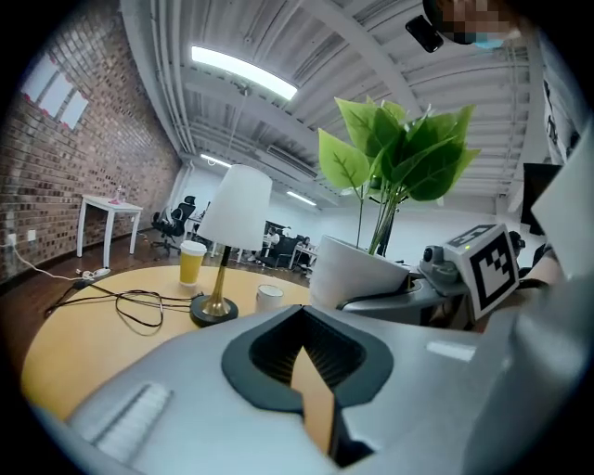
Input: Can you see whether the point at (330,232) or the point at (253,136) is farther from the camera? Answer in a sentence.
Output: Comparing how far the point at (330,232) and the point at (253,136) are from the camera, the farther is the point at (330,232).
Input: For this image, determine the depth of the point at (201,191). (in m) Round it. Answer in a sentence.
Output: Seen from the camera, the point at (201,191) lies at a depth of 4.1 meters.
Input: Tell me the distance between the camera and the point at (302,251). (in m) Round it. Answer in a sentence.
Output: The point at (302,251) lies at roughly 4.5 meters from the camera.
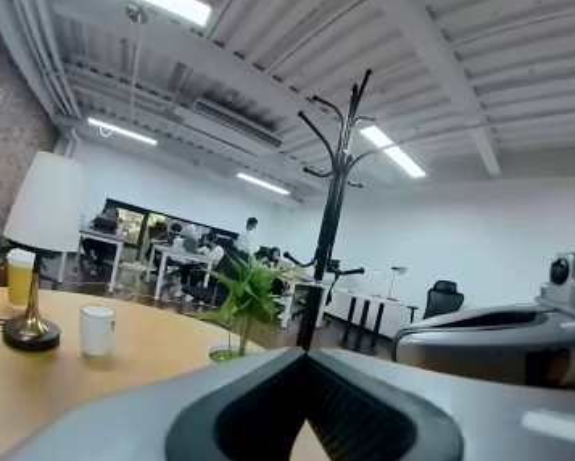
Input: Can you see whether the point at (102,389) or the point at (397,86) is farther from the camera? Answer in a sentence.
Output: Comparing how far the point at (102,389) and the point at (397,86) are from the camera, the farther is the point at (397,86).
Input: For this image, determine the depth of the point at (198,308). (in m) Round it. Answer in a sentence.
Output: Seen from the camera, the point at (198,308) lies at a depth of 3.6 meters.
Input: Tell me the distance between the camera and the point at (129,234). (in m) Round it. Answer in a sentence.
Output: The point at (129,234) lies at roughly 5.0 meters from the camera.
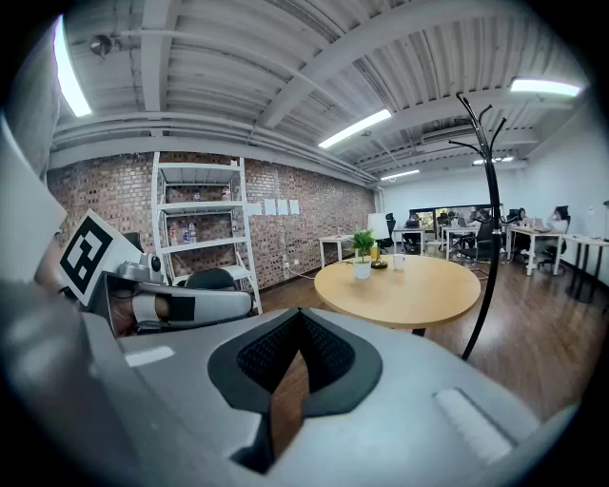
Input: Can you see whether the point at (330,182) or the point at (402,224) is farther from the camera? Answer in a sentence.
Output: Comparing how far the point at (330,182) and the point at (402,224) are from the camera, the farther is the point at (402,224).
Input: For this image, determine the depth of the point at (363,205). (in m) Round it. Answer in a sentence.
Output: Seen from the camera, the point at (363,205) lies at a depth of 5.0 meters.
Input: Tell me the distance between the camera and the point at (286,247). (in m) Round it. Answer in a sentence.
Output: The point at (286,247) lies at roughly 2.8 meters from the camera.
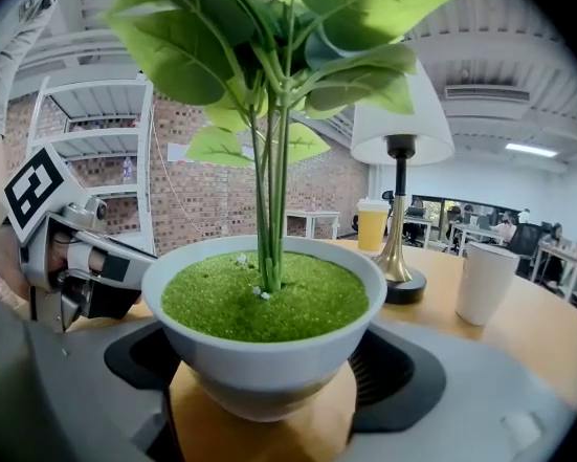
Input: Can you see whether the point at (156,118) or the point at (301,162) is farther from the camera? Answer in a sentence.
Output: Comparing how far the point at (156,118) and the point at (301,162) are from the camera, the farther is the point at (301,162).
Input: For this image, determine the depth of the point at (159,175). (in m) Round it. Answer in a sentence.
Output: Seen from the camera, the point at (159,175) lies at a depth of 1.4 meters.
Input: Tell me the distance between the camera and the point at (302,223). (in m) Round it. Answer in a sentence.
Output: The point at (302,223) lies at roughly 3.0 meters from the camera.
